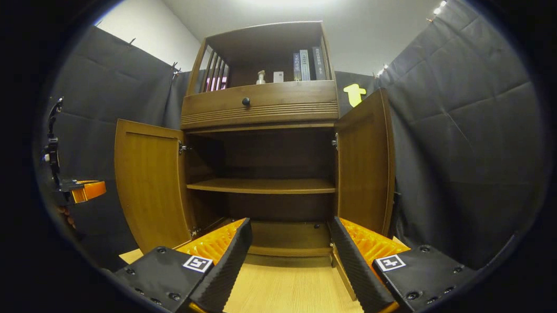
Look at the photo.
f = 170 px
Work out how far the spot at (170, 95) is from the camera's viewpoint. In millimeters, please. Reply in plain English.
Judging by eye, the spot at (170, 95) is 1313 mm from the camera.
Work out how far the spot at (344, 250) is from the camera's viewpoint. In millimeters, please. Reply in plain English.
Judging by eye, the spot at (344, 250) is 99 mm from the camera.
Work out how far the spot at (355, 231) is from the camera's viewpoint. In millimeters, please. Reply in plain English.
Judging by eye, the spot at (355, 231) is 112 mm from the camera.
Work out how far the spot at (388, 213) is from the camera's viewpoint. In millimeters, please. Reply in plain English.
Judging by eye, the spot at (388, 213) is 205 mm from the camera.
